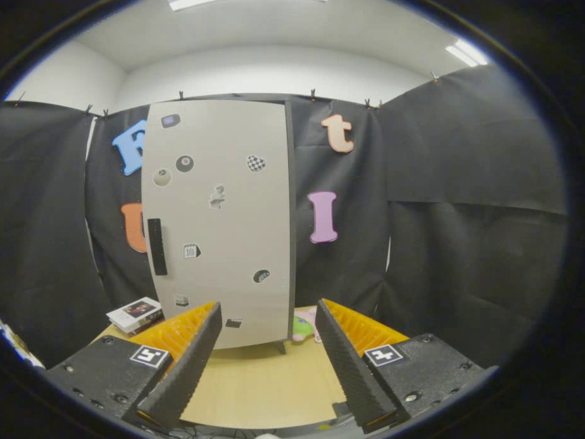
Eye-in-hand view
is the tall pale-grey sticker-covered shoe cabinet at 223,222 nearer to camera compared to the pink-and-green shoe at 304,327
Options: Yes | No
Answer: Yes
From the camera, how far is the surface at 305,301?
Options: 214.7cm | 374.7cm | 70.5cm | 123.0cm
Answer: 123.0cm
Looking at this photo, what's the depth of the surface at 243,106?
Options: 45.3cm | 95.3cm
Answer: 45.3cm
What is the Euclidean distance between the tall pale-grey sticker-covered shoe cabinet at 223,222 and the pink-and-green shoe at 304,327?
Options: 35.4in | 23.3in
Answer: 23.3in
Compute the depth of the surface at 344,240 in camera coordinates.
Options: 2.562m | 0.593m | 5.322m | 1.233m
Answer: 1.233m
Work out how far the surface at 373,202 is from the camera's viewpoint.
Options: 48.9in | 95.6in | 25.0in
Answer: 48.9in
